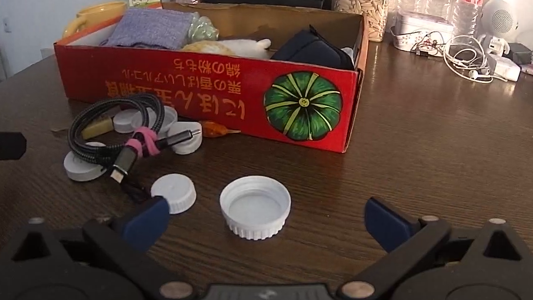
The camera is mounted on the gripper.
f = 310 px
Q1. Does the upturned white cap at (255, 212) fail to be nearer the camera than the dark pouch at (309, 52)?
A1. no

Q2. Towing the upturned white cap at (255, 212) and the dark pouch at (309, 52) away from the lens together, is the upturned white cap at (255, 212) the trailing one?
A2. yes

